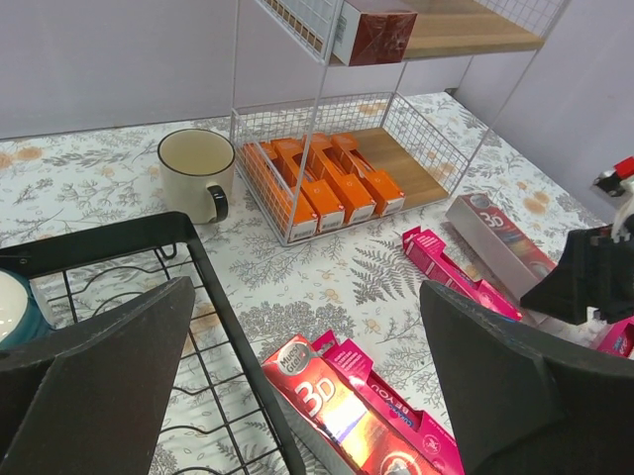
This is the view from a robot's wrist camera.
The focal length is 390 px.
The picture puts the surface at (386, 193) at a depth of 53.4 cm.
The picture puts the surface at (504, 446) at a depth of 8.7 cm.
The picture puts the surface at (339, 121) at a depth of 72.2 cm.
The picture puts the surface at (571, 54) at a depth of 69.8 cm.
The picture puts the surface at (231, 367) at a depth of 38.2 cm.
